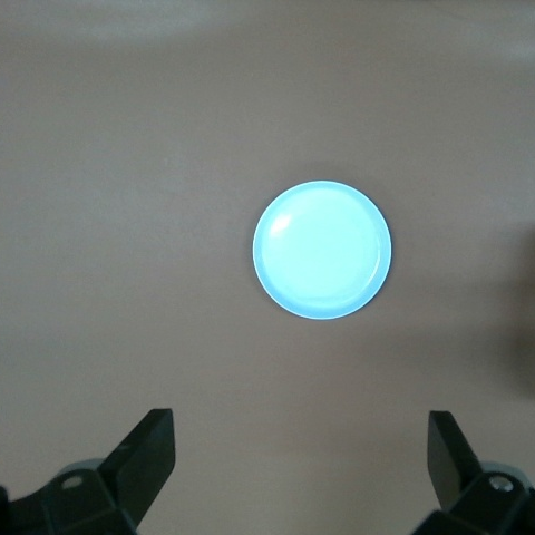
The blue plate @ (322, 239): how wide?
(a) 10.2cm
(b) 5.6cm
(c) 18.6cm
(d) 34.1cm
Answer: c
